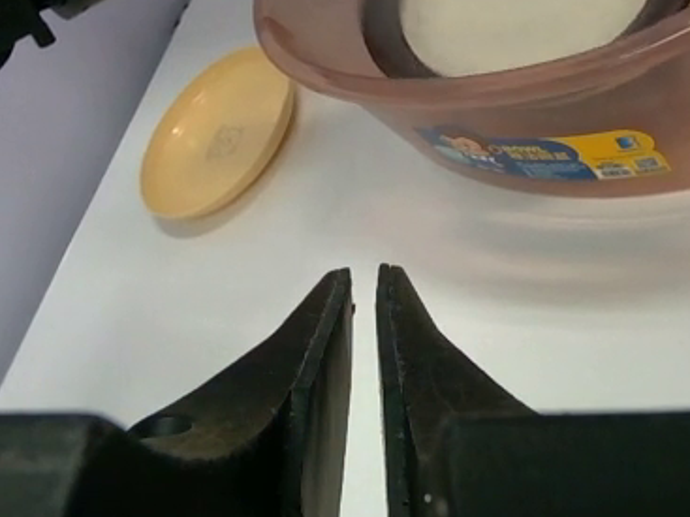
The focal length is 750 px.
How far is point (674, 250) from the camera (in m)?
0.41
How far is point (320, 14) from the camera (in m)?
0.53
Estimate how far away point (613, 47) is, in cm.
30.4
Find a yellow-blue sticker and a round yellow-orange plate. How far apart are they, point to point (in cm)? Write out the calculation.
Yellow-blue sticker: at (602, 155), depth ≈ 38.5 cm
Round yellow-orange plate: at (222, 130), depth ≈ 74.3 cm
Offset in the image plane ≈ 28.0 cm
Depth offset = 74.3 - 38.5 = 35.8 cm
Total distance = √(offset in the image plane² + depth offset²) = √(28.0² + 35.8²) = 45.4 cm
